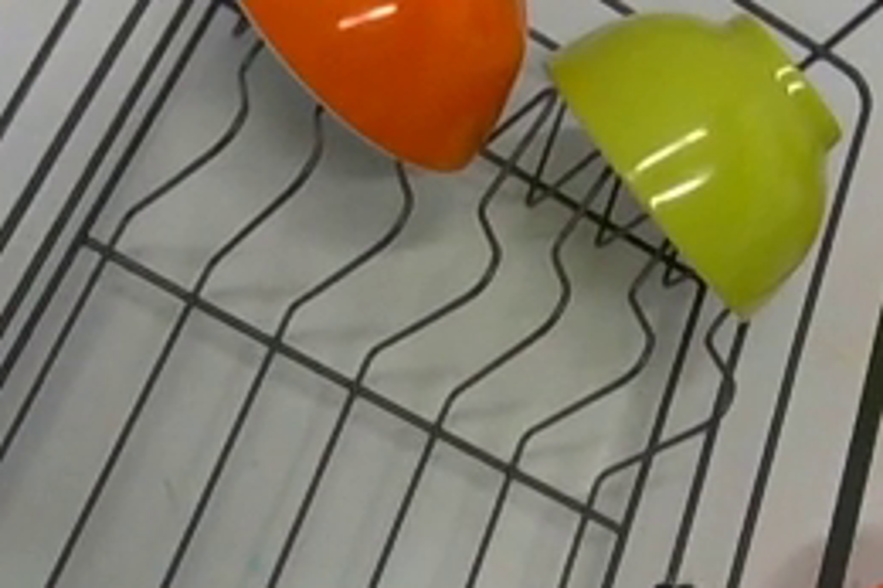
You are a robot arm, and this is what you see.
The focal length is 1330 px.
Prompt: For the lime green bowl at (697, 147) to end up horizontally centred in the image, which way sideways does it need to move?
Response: Left

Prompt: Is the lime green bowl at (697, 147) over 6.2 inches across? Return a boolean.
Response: False

